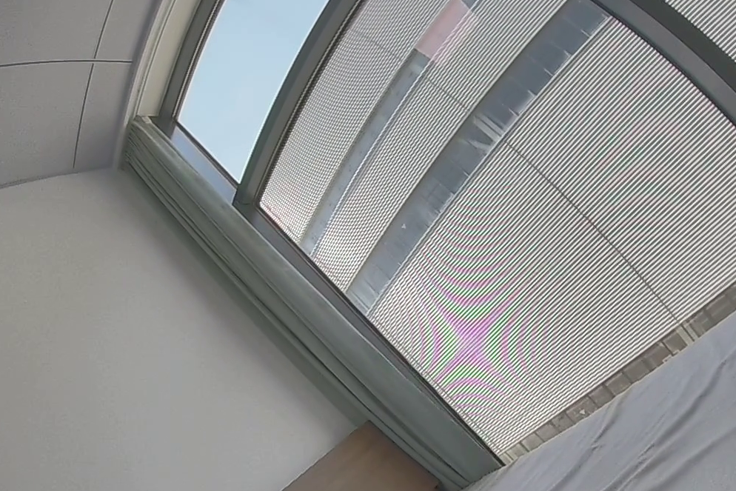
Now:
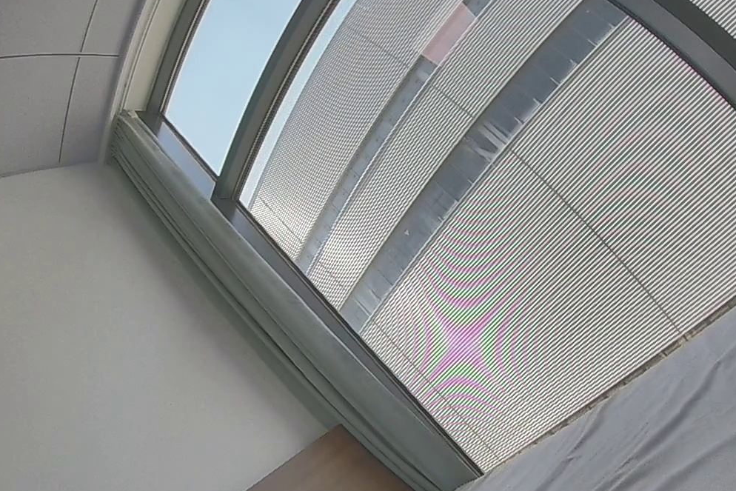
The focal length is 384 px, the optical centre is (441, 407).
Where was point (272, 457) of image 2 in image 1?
[308, 454]
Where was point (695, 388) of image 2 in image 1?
[703, 384]
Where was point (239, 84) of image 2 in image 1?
[256, 91]
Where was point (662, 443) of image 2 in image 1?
[678, 432]
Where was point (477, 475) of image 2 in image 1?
[499, 464]
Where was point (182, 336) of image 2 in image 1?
[212, 339]
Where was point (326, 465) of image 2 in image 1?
[358, 459]
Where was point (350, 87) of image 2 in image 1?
[373, 97]
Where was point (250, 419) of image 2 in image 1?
[283, 418]
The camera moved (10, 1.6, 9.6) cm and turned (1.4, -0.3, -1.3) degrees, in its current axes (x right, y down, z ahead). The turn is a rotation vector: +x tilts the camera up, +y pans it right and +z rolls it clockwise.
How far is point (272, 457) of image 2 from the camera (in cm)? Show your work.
Match in image 1: (308, 454)
Lens distortion: too large to triangulate
Depth ≈ 129.3 cm
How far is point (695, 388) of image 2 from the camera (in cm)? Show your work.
Match in image 1: (703, 384)
Lens distortion: too large to triangulate
Depth ≈ 60.5 cm
